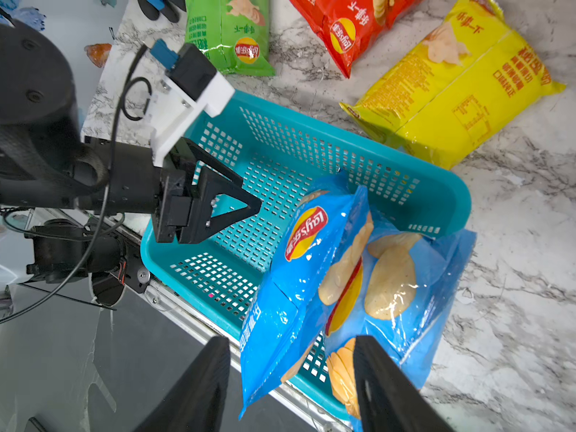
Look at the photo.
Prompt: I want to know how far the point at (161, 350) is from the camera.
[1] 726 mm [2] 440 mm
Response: 2

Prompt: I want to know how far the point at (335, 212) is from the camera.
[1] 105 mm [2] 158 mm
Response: 2

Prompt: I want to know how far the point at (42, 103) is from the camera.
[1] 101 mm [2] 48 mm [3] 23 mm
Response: 1

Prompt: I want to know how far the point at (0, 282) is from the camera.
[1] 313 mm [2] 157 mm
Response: 1

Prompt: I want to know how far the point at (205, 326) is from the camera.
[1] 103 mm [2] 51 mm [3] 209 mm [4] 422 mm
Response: 4

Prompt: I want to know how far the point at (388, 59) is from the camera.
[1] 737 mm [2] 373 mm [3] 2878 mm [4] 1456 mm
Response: 2

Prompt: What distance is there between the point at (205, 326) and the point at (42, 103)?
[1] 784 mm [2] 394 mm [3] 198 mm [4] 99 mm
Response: 2

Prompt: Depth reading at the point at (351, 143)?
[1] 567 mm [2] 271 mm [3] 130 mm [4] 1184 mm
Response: 2

